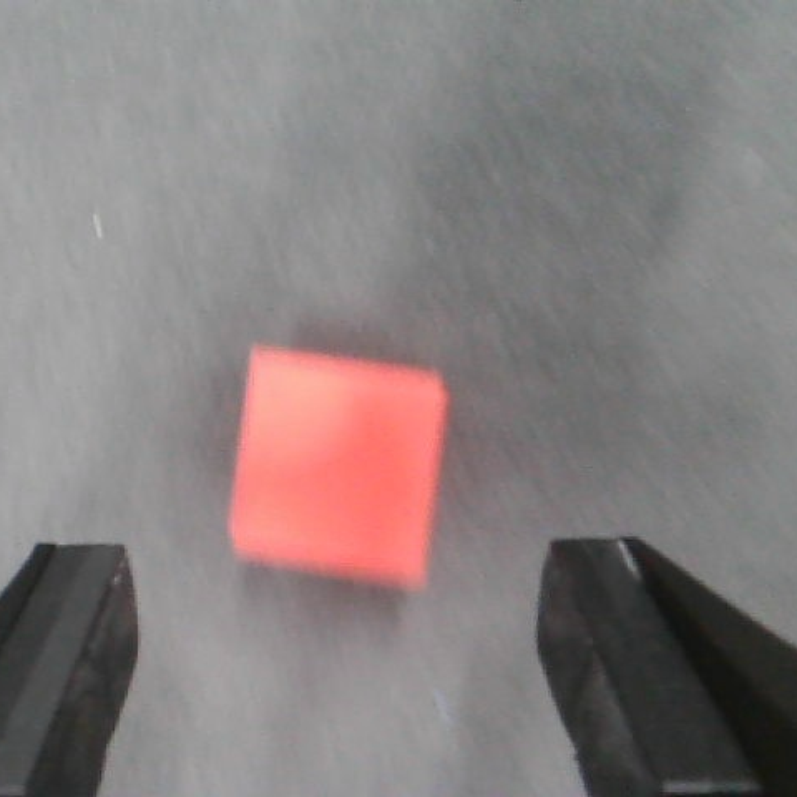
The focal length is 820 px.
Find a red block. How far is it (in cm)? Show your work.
Pixel: (339, 439)
Edges: (239, 454), (436, 480)
Apparent size = sqrt((436 - 239)^2 + (480 - 454)^2) = 199 px
Physical size ≈ 3.5 cm
Distance = focal length * physical size / apparent size = 820 * 3.5 / 199 = 14.4 cm
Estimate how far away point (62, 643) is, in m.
0.09
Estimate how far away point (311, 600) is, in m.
0.18
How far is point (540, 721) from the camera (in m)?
0.17
